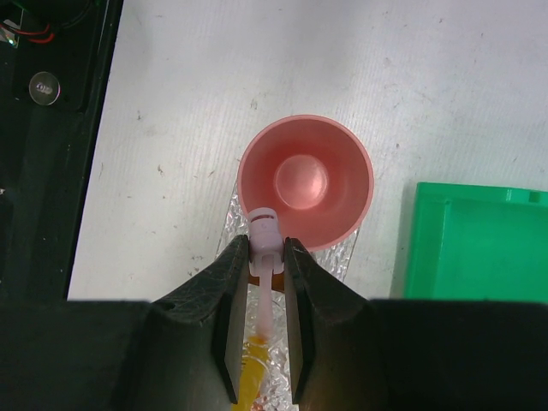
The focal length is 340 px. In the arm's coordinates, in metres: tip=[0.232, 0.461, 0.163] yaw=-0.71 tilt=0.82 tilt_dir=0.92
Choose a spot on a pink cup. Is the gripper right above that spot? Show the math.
Pink cup: pixel (306, 169)
Where the gripper would land: (265, 246)
Error right in the image ≈ 0.026 m
Error up in the image ≈ 0.042 m
Image right, in the arm's axes = (cos(yaw), sin(yaw)) = (cos(-0.71), sin(-0.71)) = (0.758, -0.652)
Image up, in the arm's axes = (-sin(yaw), cos(yaw)) = (0.652, 0.758)
Move = error right × image right + error up × image up = 0.026 × (0.758, -0.652) + 0.042 × (0.652, 0.758) = (0.047, 0.015) m
Goal = tip + move = (0.232, 0.461) + (0.047, 0.015) = (0.279, 0.476) m
Length of the move = √(0.047² + 0.015²) = 0.049 m
Lined up (within 0.02 m)? 0.049 ≥ 0.02, so no
